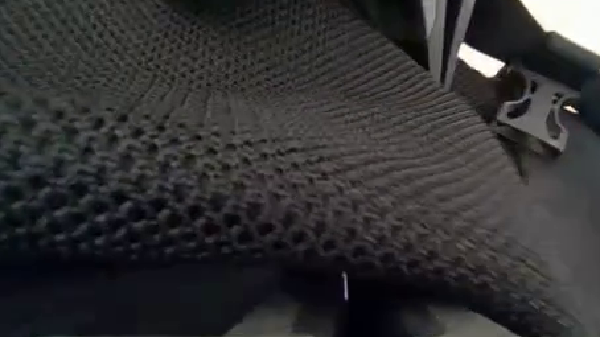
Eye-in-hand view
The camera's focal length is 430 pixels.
The actual distance between pixel (529, 172) and pixel (582, 200) is close to 2.2cm.
Looking through the camera, pixel (377, 45) is about 10.7cm away.
Pixel (529, 172) lies at roughly 17.2cm from the camera.
Seen from the camera, pixel (483, 12) lies at a depth of 19.1cm.
Pixel (210, 78) is at a depth of 8.5cm.
The camera sees pixel (582, 200) at a depth of 16.7cm.
From the lens, pixel (333, 32) is about 10.4cm away.
